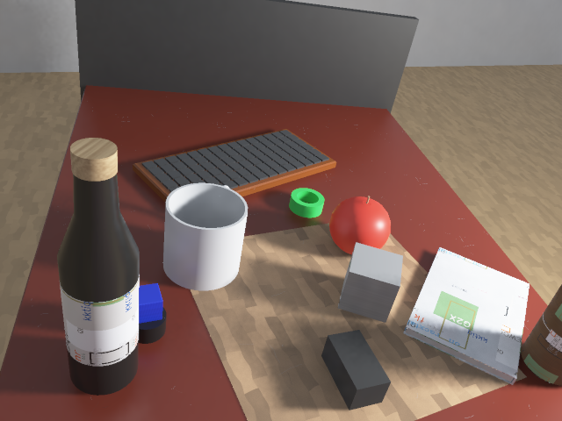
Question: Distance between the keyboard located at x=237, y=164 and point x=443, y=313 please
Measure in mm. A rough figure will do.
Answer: roughly 372 millimeters

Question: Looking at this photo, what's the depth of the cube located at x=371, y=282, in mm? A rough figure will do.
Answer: Somewhere near 558 millimeters.

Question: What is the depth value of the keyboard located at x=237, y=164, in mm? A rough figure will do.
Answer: Looks like 788 millimeters.

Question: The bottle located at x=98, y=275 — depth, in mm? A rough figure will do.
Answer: Approximately 375 millimeters.

